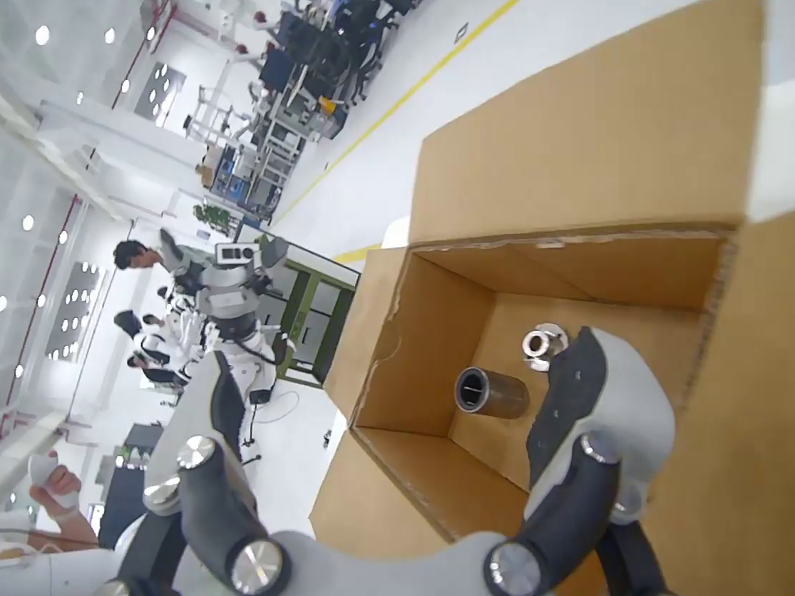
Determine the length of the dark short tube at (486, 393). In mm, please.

84 millimetres.

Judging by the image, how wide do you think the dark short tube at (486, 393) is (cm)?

Close to 4.7 centimetres.

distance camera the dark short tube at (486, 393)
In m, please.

It's about 0.364 metres away.

